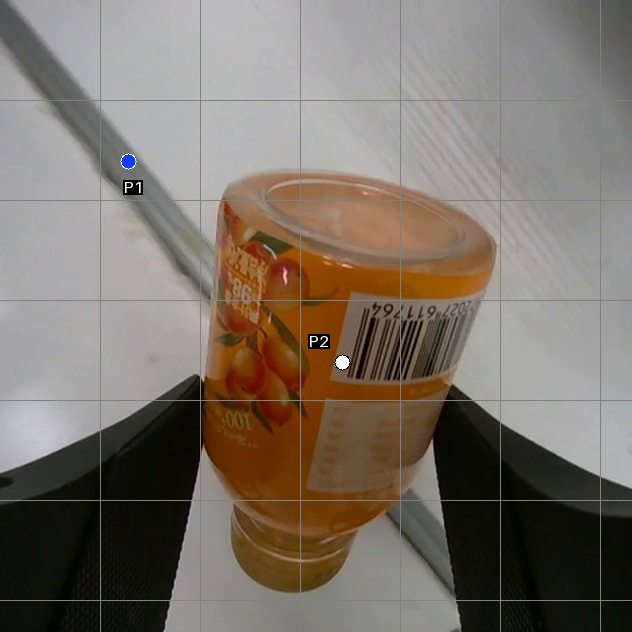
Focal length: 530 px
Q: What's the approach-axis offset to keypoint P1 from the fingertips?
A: 14.0 cm
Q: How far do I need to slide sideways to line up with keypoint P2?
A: 0.6 cm to the right
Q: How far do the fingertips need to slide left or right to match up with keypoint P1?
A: 9.8 cm to the left
